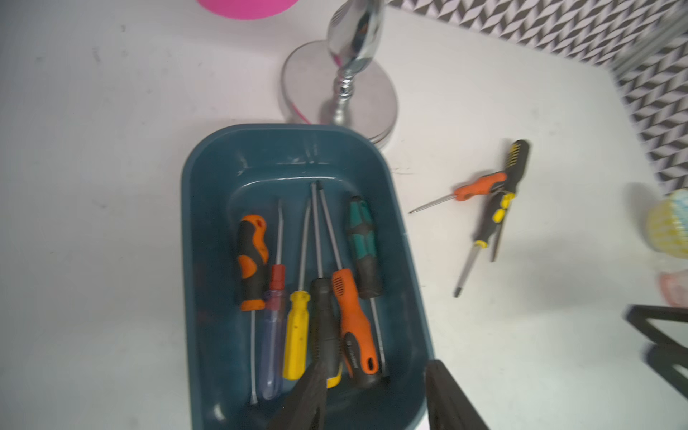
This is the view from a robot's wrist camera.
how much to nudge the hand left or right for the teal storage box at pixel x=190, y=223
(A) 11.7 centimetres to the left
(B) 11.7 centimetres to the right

A

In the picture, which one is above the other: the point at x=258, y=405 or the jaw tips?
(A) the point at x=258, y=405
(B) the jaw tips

B

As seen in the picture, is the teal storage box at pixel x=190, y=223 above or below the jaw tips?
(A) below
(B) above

B

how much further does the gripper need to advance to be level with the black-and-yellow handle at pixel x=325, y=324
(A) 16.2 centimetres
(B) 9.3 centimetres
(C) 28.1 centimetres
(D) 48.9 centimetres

B

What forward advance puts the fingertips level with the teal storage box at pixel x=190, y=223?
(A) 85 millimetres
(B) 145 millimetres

A

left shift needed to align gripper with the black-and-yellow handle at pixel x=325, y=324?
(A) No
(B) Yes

B

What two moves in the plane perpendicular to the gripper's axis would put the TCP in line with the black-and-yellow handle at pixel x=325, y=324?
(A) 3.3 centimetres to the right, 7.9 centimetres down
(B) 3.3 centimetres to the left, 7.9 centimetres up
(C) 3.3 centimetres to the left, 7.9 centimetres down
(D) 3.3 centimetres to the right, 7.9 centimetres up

C

